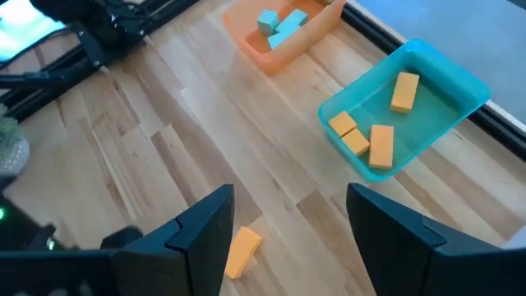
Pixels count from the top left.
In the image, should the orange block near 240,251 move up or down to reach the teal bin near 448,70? Up.
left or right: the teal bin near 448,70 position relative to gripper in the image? Right.
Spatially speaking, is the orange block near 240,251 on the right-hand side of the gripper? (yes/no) No.
